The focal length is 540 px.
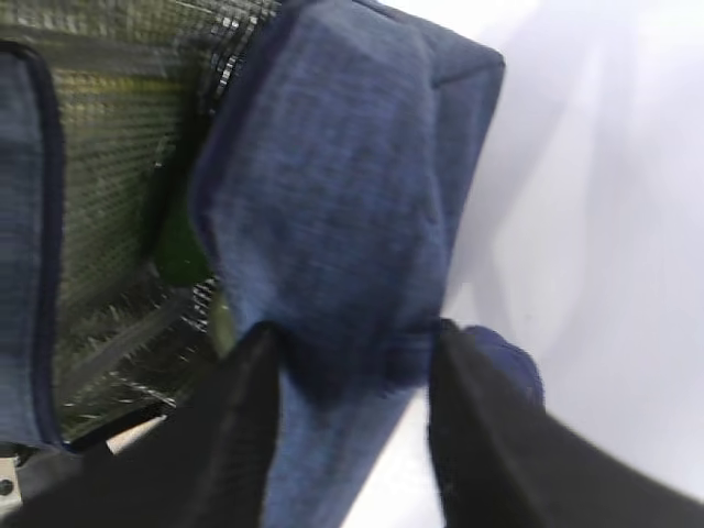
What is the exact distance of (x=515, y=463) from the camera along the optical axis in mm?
68

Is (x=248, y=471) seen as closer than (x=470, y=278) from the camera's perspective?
Yes

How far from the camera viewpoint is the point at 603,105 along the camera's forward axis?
267 millimetres

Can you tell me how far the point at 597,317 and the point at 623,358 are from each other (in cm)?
2.0

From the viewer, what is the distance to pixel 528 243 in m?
0.277

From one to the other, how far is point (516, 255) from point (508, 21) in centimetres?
13.6

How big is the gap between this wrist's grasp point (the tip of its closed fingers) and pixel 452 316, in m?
0.184

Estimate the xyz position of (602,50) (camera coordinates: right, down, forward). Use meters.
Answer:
(0.124, -0.097, 0.272)

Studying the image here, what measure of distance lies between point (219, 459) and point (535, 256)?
23.1cm

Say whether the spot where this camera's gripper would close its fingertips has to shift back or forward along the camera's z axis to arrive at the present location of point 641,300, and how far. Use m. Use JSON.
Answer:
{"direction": "forward", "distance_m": 0.118}

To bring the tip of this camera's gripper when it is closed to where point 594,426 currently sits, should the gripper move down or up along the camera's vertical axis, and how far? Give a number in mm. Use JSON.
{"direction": "down", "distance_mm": 56}

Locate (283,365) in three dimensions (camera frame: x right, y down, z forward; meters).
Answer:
(-0.017, 0.028, 0.125)

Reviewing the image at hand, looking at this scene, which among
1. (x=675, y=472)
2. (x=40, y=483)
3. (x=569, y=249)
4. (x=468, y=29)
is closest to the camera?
(x=675, y=472)

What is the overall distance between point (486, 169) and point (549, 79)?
56 millimetres

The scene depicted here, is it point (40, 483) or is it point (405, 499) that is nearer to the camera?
point (405, 499)

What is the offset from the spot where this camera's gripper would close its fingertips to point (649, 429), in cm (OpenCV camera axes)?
(12.5, 5.3, 10.8)

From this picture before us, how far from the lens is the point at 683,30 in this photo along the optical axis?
250 mm

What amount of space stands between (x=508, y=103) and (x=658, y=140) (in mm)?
80

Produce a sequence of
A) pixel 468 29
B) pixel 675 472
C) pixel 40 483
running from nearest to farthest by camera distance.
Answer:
pixel 675 472, pixel 468 29, pixel 40 483

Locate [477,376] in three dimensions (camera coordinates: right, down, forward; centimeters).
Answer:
(2.1, 2.3, 9.2)

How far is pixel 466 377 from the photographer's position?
0.300 ft

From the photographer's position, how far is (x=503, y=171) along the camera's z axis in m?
0.294

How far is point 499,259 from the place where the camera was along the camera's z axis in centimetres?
28.5

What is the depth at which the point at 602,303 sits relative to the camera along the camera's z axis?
0.818 ft

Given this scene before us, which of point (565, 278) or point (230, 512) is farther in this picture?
point (565, 278)

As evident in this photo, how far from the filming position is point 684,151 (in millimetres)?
240

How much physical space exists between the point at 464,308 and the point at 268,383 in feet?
0.668
